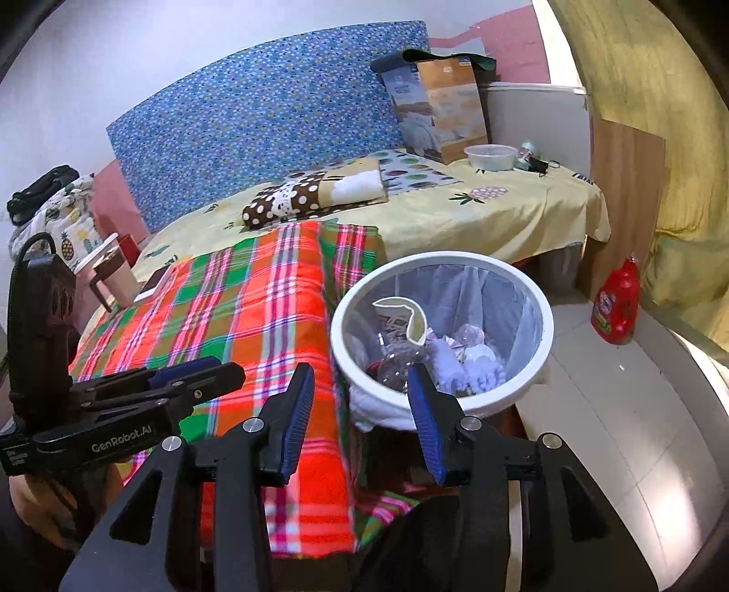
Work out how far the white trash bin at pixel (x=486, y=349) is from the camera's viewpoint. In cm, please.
35.6 cm
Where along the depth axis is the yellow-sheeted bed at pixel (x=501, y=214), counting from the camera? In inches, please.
25.4 in
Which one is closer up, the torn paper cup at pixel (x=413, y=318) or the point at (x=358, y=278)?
the torn paper cup at pixel (x=413, y=318)
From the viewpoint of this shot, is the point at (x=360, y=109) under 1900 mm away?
yes
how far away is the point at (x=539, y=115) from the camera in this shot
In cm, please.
74.5 cm
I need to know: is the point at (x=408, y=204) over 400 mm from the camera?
yes
